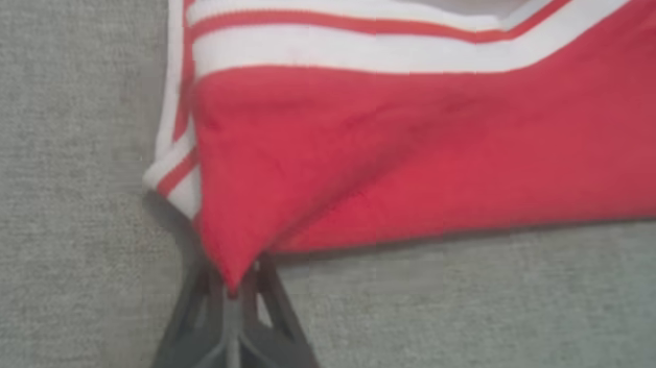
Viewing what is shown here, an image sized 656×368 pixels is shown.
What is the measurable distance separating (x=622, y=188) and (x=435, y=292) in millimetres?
72

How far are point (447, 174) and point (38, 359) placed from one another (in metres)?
0.107

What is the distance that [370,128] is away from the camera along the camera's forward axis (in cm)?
12.3

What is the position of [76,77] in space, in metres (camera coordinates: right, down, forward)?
(-0.061, -0.027, 0.120)

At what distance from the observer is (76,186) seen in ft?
0.357

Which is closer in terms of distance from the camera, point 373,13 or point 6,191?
point 6,191

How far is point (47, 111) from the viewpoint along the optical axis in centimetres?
11.4

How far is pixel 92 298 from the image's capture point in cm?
10.0

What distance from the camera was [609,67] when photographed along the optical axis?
0.181 meters

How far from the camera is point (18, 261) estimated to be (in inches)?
3.84

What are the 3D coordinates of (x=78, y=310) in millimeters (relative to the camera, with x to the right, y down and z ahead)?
(-51, 26, 98)

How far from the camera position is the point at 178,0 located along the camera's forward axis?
14.1 cm

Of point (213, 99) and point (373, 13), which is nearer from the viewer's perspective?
point (213, 99)

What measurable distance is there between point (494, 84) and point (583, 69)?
0.133 ft

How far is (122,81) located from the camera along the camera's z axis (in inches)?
4.90

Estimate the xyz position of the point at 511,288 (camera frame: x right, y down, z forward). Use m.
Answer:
(0.047, 0.027, 0.140)

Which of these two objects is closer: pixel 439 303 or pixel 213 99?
pixel 213 99

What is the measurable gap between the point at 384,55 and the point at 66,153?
0.080m

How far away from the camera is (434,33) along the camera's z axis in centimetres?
14.9

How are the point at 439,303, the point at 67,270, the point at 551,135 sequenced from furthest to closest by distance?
the point at 551,135 → the point at 439,303 → the point at 67,270

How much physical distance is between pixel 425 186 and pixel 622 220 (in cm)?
7.0

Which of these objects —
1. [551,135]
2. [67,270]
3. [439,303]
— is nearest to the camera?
[67,270]
